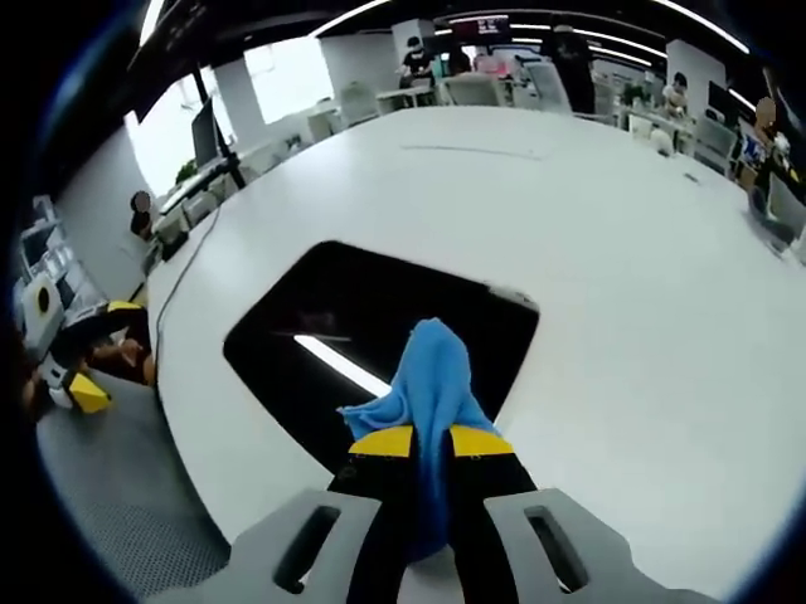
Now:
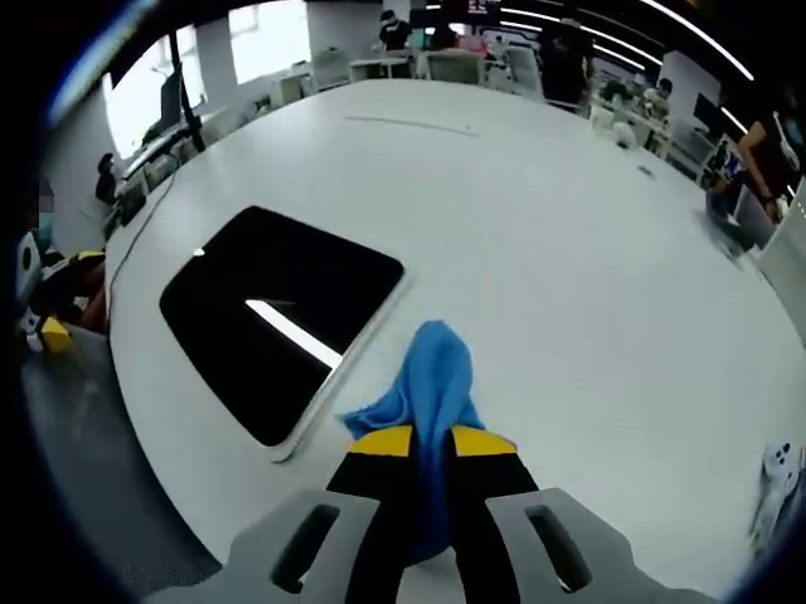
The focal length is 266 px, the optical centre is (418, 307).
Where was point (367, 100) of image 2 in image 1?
[405, 129]
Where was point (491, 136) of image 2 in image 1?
[547, 157]
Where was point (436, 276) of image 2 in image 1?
[555, 312]
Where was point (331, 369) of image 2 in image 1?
hidden
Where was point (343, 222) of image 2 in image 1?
[434, 256]
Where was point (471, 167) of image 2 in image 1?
[544, 192]
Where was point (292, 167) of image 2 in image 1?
[351, 199]
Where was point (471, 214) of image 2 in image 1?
[564, 242]
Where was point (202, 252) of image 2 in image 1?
[261, 293]
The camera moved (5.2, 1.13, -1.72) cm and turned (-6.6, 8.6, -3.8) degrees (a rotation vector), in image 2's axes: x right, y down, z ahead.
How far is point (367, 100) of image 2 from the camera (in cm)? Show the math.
Match in image 1: (405, 129)
Lens distortion: too large to triangulate
Estimated depth ≈ 54.2 cm
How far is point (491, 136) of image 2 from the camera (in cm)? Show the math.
Match in image 1: (547, 157)
Lens distortion: too large to triangulate
Estimated depth ≈ 35.7 cm
